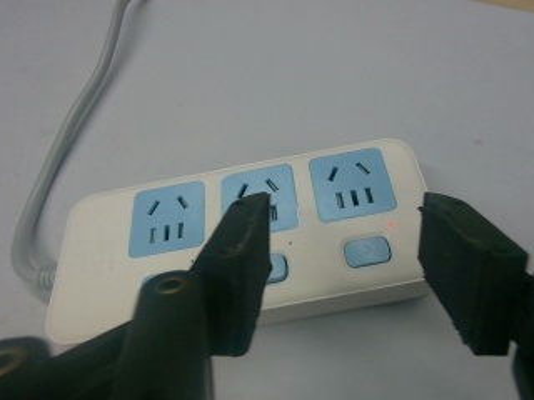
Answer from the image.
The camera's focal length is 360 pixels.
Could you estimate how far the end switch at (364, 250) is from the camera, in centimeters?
Roughly 14.5 cm.
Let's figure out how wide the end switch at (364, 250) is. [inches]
I'd put it at 0.4 in.
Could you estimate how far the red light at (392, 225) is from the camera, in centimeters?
It's about 14.9 cm away.
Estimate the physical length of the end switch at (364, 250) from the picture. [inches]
0.7 in, roughly.
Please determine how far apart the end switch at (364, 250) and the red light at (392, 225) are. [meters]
Roughly 0.016 m.
